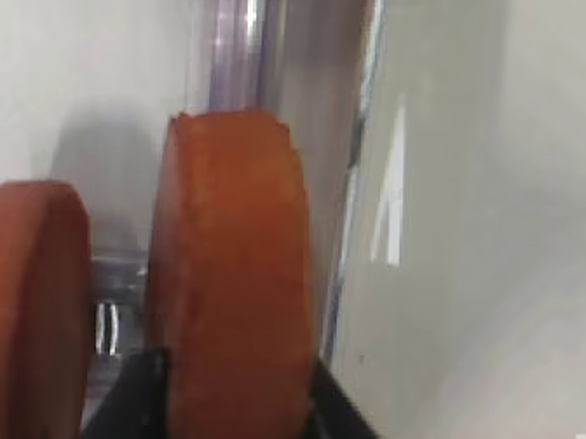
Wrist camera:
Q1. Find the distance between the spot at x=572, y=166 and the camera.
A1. Approximately 21.1 cm

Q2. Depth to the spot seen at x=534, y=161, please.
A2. Approximately 21.0 cm

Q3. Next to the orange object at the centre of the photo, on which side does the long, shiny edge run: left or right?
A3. Right

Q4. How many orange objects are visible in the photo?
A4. Two orange objects

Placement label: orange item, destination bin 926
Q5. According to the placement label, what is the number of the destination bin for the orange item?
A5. The destination bin for the orange item is number 926.

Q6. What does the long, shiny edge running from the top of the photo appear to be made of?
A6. Clear plastic or glass

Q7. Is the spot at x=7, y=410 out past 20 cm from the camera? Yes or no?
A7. No

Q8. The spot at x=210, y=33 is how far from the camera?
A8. Approximately 19.1 cm

